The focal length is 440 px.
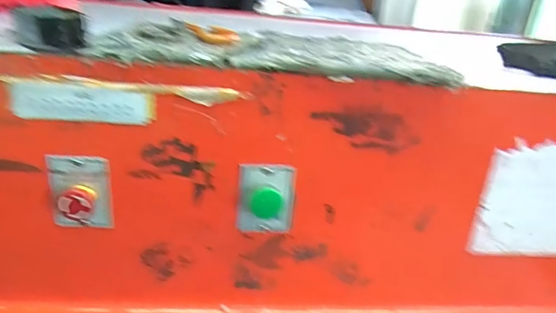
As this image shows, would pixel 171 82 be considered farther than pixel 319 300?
No

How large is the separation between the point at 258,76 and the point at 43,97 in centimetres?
22.2

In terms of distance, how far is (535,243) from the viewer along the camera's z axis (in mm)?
583

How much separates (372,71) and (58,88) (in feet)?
1.07

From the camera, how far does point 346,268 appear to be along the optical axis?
1.862 feet

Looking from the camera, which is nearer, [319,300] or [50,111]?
[50,111]

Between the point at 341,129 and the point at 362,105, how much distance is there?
0.116ft

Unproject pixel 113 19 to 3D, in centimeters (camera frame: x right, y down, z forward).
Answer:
(-26.9, -22.5, 72.0)

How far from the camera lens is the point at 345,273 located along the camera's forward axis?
57.2cm

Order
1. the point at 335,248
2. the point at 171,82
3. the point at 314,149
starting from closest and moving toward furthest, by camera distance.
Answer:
the point at 171,82 < the point at 314,149 < the point at 335,248

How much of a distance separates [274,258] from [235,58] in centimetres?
25.8

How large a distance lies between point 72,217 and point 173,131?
15.0 cm

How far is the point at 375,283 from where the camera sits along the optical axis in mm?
603

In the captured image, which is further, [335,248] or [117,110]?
[335,248]

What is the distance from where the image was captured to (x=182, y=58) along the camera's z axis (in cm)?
46.0

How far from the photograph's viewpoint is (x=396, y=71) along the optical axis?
18.13 inches

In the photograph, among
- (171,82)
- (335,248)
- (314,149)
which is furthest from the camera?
(335,248)

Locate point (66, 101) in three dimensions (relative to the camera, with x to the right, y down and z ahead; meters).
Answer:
(-0.220, -0.057, 0.457)

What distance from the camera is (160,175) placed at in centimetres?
50.5

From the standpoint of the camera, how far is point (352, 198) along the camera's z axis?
54.1 centimetres

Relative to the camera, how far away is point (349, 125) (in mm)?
498

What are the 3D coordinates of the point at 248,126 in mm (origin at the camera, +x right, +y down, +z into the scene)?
(-32, -33, 486)

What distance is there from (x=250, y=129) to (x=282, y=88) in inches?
2.30
